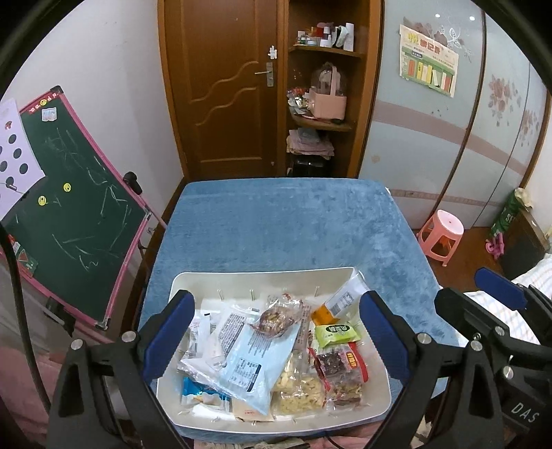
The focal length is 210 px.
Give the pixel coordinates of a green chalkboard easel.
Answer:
(66, 213)

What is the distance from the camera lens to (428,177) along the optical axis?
1078mm

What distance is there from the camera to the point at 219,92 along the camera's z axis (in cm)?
127.3

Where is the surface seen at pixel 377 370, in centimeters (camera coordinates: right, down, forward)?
(15.2, 19.8, 23.8)

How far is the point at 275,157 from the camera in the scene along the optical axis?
170.9 cm

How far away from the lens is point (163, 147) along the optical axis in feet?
4.369

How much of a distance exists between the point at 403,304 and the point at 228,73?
1.629 meters

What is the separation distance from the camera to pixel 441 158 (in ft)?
3.163

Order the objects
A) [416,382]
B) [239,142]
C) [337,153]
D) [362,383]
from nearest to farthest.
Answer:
[416,382], [362,383], [337,153], [239,142]

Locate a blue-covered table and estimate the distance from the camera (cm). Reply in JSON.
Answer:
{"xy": [286, 220], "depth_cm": 53.0}

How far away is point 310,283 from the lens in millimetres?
356

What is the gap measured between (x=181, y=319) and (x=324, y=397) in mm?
278

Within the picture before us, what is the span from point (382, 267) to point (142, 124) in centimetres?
144.9

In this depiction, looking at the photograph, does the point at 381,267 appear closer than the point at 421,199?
Yes

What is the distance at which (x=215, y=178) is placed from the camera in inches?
72.17

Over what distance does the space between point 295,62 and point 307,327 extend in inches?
60.79

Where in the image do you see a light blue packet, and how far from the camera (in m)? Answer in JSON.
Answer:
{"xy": [255, 359], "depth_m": 0.240}

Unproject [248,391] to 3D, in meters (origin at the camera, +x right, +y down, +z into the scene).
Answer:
(-0.031, 0.187, 0.202)

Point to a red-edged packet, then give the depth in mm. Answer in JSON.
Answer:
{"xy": [340, 363], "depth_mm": 263}

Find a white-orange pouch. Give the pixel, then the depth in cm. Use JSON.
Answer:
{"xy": [340, 299], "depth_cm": 31.5}

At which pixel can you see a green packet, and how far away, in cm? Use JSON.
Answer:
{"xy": [336, 333], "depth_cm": 30.8}

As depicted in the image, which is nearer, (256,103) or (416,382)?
(416,382)

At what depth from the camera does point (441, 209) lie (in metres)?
1.269
